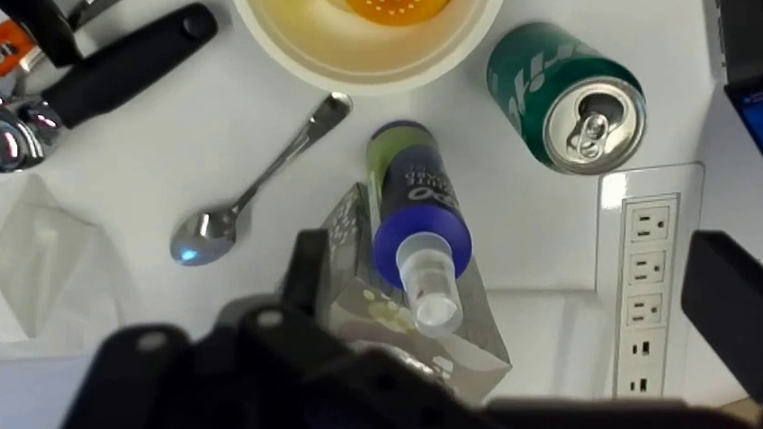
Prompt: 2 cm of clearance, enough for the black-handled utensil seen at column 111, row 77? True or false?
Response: false

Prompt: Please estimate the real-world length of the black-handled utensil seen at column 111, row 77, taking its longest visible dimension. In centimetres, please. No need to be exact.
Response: 12 cm

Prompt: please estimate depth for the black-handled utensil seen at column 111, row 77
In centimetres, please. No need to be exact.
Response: 41 cm

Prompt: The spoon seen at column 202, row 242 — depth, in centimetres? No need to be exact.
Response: 47 cm

